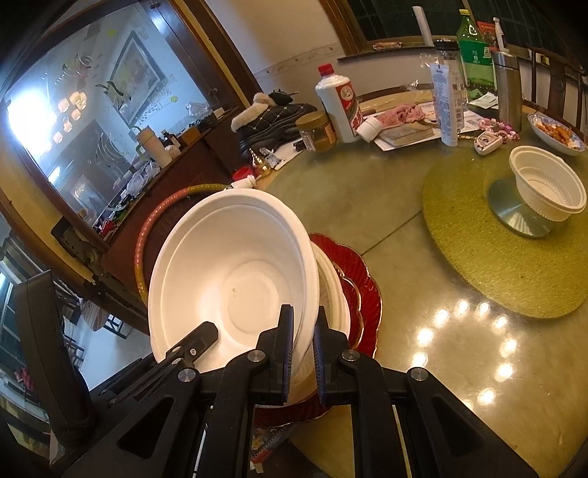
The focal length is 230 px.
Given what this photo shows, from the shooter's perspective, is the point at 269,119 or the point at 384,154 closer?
the point at 384,154

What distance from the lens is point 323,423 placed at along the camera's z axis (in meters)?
0.191

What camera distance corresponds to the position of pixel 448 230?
243 mm

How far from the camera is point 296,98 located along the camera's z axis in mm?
1530

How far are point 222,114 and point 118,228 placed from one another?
993 mm

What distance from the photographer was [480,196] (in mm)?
244

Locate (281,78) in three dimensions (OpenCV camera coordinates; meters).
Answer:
(-0.150, -1.413, 1.434)

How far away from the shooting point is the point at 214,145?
3.968 feet

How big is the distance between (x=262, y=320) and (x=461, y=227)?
10.25 inches

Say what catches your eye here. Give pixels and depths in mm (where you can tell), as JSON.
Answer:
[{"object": "white liquor bottle", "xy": [340, 107], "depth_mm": 387}, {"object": "red plate", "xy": [362, 291], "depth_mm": 190}, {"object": "ribbed white plastic bowl", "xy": [548, 184]}, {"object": "green mat", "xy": [496, 257]}, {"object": "tube", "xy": [445, 107], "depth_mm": 271}, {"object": "jar", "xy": [320, 132], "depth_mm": 430}]

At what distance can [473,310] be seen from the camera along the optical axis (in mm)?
193

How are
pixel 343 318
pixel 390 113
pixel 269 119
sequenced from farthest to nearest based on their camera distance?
pixel 269 119 → pixel 390 113 → pixel 343 318

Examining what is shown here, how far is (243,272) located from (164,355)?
0.096 metres

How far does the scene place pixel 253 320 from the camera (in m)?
0.168

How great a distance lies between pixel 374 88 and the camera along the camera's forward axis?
123.1 centimetres

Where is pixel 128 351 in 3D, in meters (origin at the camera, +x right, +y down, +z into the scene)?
(-1.637, 0.937, 1.548)

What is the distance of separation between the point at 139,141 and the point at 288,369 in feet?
4.377

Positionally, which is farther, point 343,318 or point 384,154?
point 384,154
